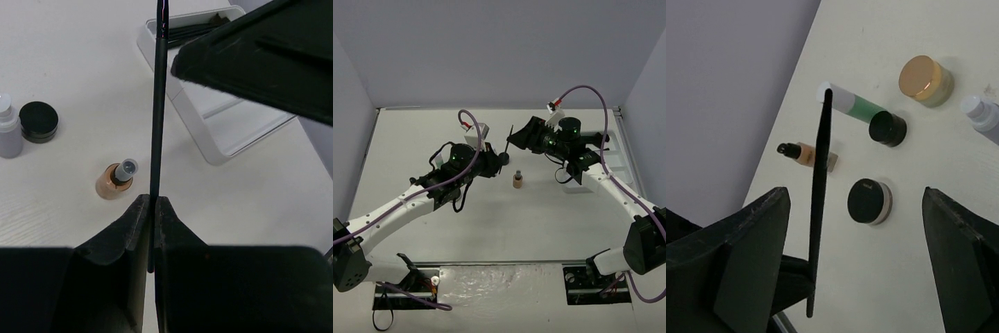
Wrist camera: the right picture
**What's the distance to the tan jar at 925,81 from the camera position? Reply in plain English.**
41.0 centimetres from the camera.

**Width of the tan jar at 925,81 please. Reply in plain English.**
Maybe 7.0 centimetres.

